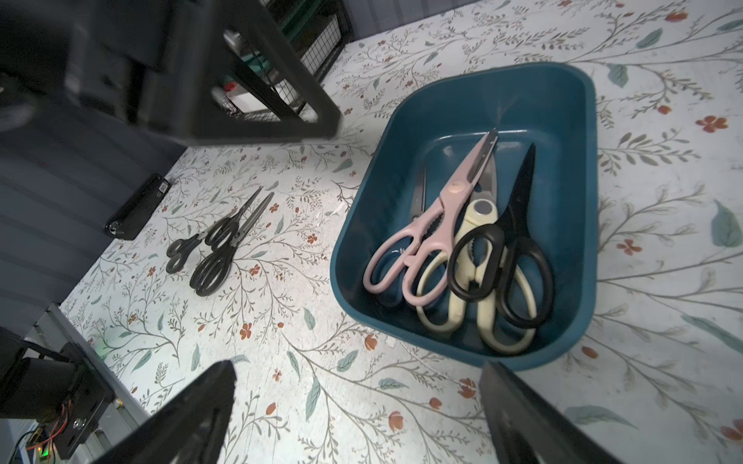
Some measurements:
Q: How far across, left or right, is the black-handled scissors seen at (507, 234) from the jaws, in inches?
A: Right by 4.6 in.
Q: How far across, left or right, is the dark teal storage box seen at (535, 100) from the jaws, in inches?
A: Right by 6.5 in.
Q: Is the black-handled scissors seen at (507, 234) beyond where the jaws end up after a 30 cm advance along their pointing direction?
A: No.
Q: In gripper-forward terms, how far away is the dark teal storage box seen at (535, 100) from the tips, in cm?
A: Approx. 21.0 cm.
